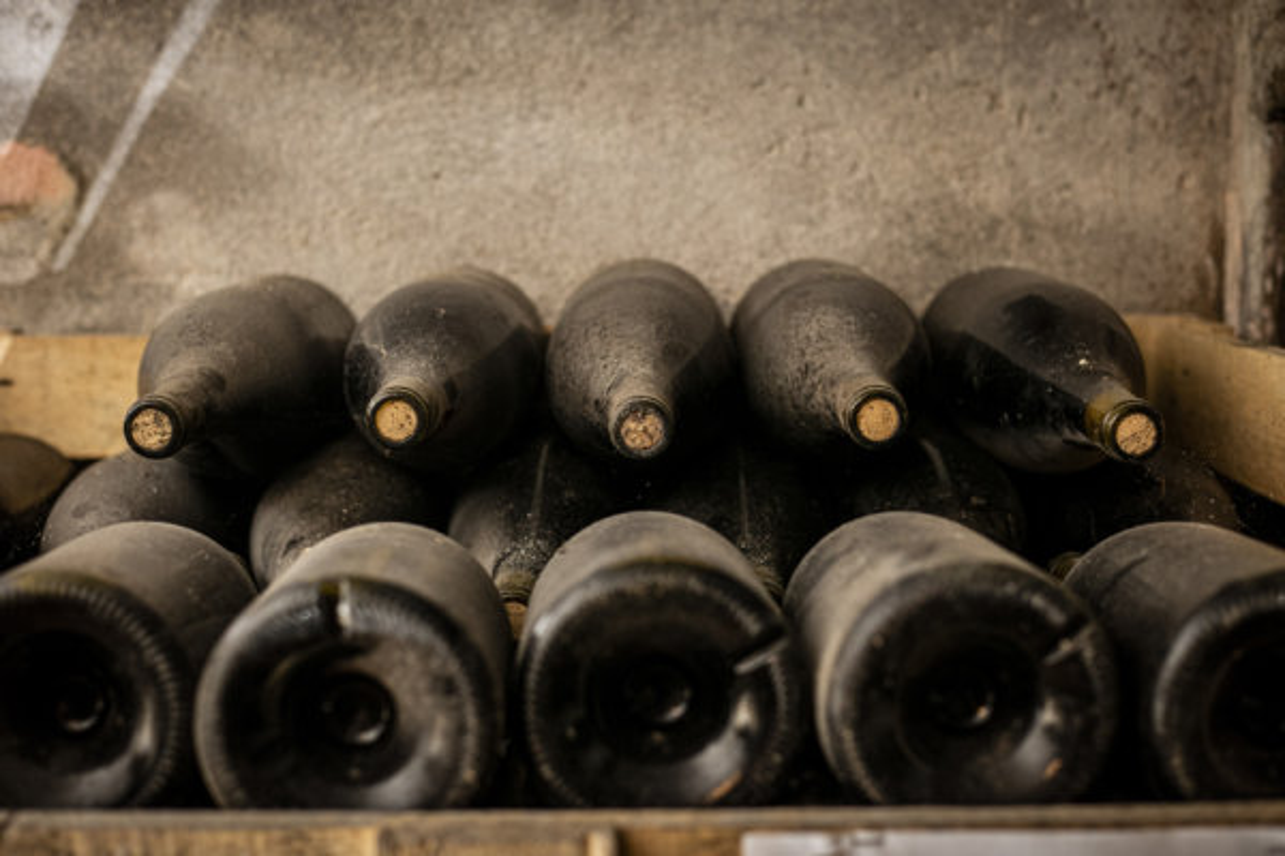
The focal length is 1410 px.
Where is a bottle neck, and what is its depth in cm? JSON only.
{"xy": [168, 416], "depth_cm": 50.7}
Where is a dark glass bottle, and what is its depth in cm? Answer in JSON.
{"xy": [949, 666], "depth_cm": 43.2}
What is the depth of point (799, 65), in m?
0.74
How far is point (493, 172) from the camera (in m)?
0.76
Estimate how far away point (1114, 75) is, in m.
0.75
